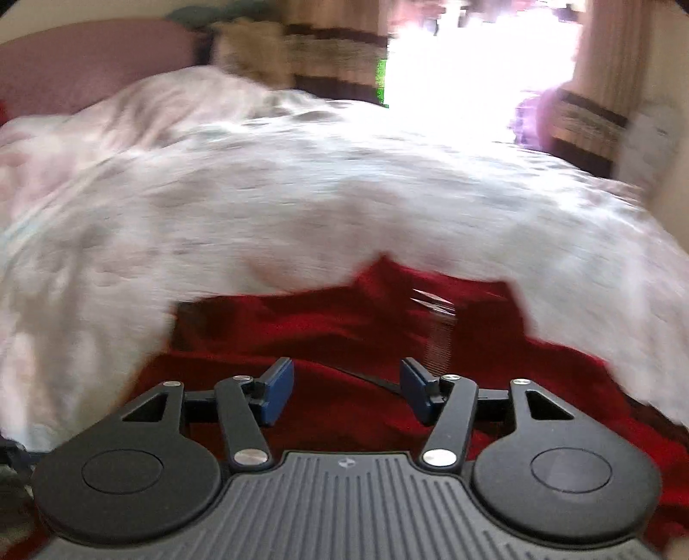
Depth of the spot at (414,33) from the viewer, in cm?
179.2
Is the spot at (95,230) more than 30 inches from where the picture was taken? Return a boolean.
false
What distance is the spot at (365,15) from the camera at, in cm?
118.2
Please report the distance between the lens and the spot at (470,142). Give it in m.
0.945
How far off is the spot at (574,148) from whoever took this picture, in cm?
130.0
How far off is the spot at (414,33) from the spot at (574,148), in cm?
145.9
